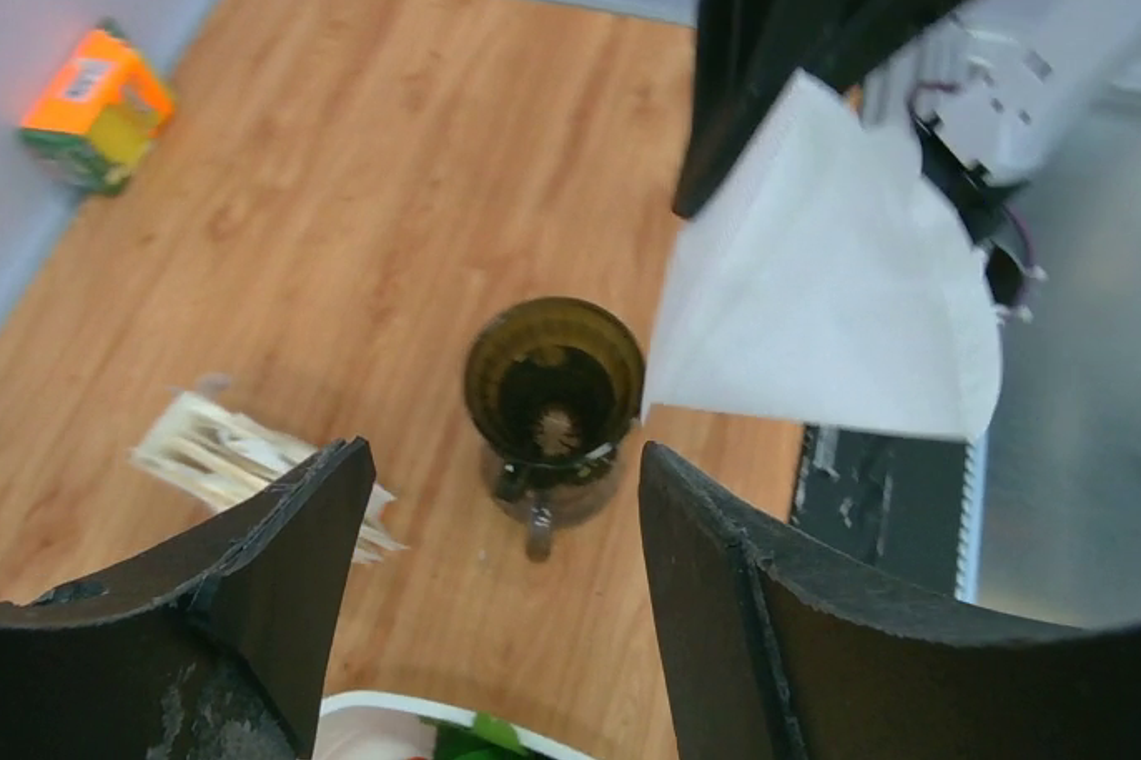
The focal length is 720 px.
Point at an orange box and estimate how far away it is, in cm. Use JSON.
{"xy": [100, 113], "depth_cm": 66.4}
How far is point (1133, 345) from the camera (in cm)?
57.3
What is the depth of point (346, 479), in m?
0.137
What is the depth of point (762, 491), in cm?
54.8
